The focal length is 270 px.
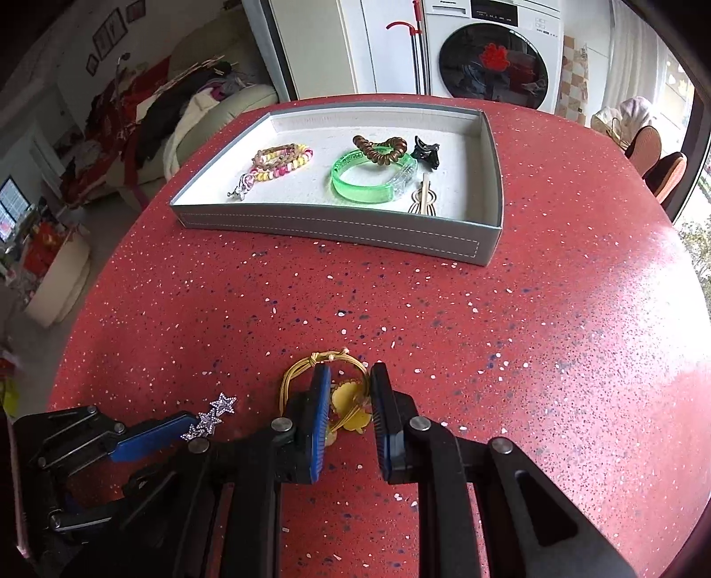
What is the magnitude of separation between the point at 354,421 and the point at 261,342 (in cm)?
7.9

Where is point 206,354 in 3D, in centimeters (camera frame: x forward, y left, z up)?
(16.8, 9.7, -3.5)

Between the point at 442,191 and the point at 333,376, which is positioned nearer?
the point at 333,376

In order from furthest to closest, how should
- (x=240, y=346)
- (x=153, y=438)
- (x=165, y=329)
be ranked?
(x=165, y=329), (x=240, y=346), (x=153, y=438)

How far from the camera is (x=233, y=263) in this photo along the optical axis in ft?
0.678

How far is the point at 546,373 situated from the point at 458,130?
27.9 cm

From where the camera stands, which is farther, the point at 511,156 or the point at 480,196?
the point at 511,156

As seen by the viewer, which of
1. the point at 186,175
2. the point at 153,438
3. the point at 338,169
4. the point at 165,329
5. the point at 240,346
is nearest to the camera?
the point at 153,438

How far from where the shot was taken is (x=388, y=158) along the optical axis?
0.212 meters

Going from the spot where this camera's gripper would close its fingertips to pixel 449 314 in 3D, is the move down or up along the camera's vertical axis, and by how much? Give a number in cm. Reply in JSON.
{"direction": "up", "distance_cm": 3.0}

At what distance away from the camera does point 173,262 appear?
0.743ft

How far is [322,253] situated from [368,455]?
136 mm

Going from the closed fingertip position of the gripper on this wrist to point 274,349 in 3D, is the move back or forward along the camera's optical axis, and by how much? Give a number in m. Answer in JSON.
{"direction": "forward", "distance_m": 0.032}

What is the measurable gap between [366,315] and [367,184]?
125 mm

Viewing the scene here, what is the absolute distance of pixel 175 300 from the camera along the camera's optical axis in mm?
200

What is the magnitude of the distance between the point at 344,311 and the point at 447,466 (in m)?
0.117

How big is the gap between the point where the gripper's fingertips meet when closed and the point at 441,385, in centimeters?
4.9

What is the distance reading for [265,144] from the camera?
319 mm

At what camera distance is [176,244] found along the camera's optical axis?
0.795 ft

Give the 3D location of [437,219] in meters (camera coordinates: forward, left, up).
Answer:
(0.145, -0.051, 0.048)

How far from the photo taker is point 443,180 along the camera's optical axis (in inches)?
8.39

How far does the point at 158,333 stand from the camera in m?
0.186

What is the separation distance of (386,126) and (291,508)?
0.378 meters

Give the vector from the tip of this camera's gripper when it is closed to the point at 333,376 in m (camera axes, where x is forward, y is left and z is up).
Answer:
(0.018, 0.009, -0.003)

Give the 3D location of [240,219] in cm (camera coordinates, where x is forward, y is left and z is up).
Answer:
(20.6, 8.9, 6.9)

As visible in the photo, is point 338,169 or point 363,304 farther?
point 338,169

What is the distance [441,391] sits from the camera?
0.132 metres
